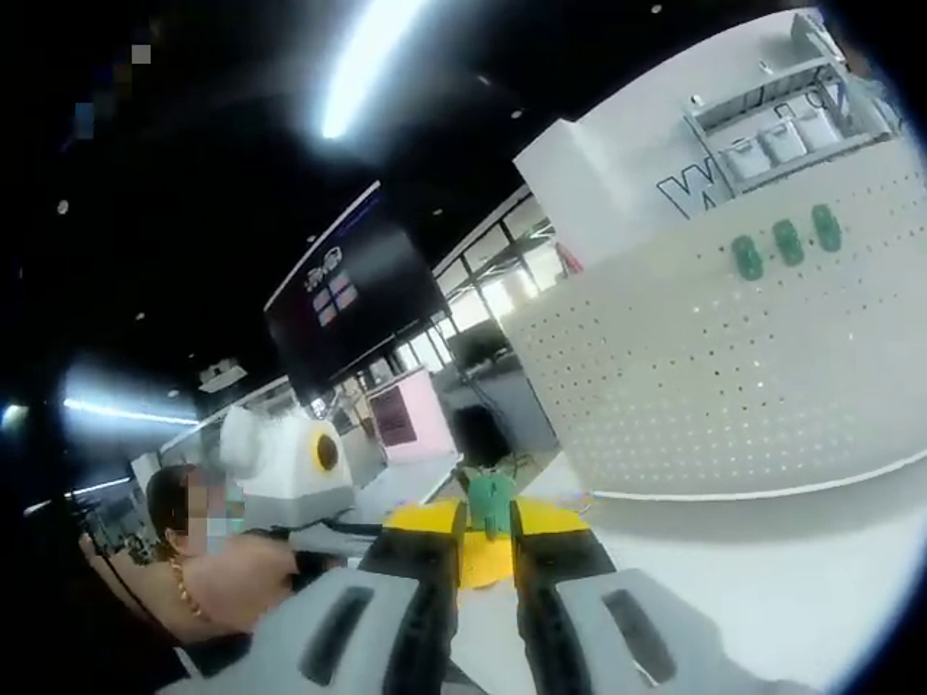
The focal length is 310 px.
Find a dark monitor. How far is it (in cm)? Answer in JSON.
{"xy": [478, 343], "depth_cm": 321.4}
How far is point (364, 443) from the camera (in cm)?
400.3
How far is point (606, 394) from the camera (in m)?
0.401
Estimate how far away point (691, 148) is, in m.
1.637
